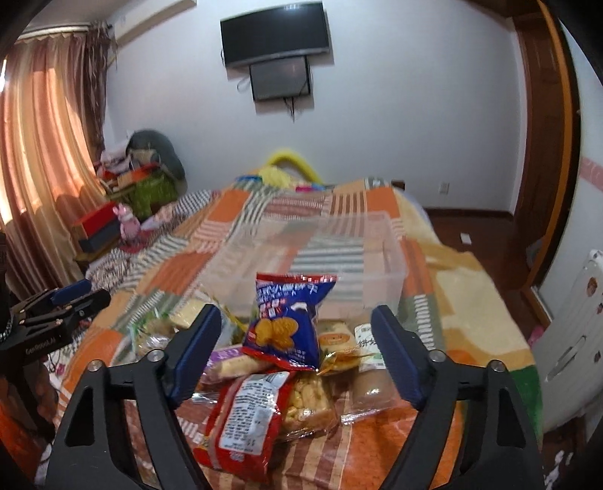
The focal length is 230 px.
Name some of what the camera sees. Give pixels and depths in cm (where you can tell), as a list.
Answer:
- TV (275, 34)
- bed (470, 302): 23.8 cm
- red packet (243, 418): 13.8 cm
- blue biscuit bag (288, 320): 19.3 cm
- clear plastic bin (320, 260)

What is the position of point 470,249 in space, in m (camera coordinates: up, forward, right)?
(0.008, 1.244, 1.189)

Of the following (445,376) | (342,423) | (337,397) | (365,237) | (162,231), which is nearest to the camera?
(445,376)

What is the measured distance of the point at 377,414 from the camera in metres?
0.156

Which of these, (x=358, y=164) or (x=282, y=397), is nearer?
(x=282, y=397)

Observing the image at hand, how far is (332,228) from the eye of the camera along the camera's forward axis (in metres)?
0.372

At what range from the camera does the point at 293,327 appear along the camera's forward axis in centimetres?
19.0

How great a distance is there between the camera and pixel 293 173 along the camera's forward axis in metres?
1.634

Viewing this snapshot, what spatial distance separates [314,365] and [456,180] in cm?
192.0

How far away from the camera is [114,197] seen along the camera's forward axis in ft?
4.486

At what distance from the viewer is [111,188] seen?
1358mm

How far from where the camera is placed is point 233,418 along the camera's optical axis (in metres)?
0.139

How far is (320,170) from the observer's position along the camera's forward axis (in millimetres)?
1609

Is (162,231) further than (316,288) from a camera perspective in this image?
Yes

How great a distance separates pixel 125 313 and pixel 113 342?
9.4 cm

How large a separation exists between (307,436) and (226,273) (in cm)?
24.9

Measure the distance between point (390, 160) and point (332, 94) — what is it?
61.9cm

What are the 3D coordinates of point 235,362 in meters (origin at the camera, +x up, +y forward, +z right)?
(-0.106, 0.197, -0.056)
